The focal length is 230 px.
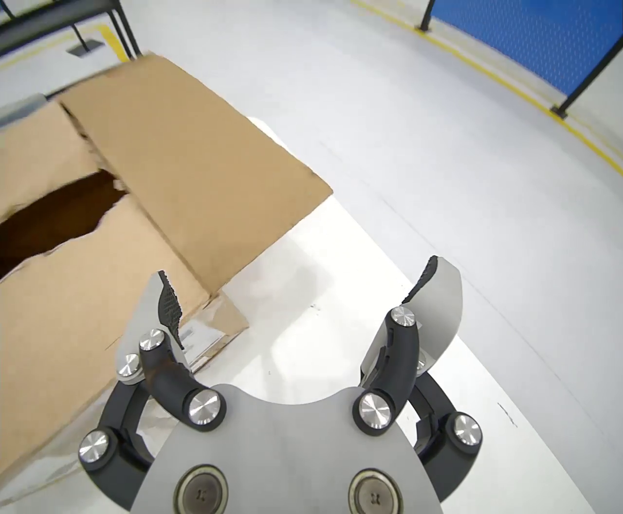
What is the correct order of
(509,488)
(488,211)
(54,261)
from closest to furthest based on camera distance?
1. (54,261)
2. (509,488)
3. (488,211)

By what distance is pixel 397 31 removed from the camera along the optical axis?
2011mm

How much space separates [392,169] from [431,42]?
5.785 feet

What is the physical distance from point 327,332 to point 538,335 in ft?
4.02

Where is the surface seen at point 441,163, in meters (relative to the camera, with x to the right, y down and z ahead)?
(0.850, -0.533, 1.317)

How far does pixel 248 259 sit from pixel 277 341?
163 mm

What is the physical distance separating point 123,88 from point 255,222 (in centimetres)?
23.5

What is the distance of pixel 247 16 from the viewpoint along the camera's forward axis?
2.02 meters

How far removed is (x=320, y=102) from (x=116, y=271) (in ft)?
5.64

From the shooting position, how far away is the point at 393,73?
1.70 meters

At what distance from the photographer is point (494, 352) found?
2.984 feet

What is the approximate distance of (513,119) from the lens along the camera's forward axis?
151.8 centimetres

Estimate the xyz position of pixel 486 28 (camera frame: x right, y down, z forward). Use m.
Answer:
(1.578, -1.859, 1.653)

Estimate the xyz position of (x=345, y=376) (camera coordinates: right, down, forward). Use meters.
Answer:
(0.057, 0.146, 0.277)

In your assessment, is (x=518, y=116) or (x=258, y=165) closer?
(x=258, y=165)

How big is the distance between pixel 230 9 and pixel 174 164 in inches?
118.23

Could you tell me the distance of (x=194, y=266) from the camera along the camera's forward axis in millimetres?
163

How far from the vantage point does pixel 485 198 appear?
1.22 m

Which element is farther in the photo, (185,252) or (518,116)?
(518,116)

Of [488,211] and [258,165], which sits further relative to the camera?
[488,211]

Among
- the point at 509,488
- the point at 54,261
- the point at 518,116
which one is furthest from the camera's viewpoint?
the point at 518,116

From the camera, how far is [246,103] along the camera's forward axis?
1.49 metres

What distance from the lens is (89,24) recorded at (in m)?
1.90
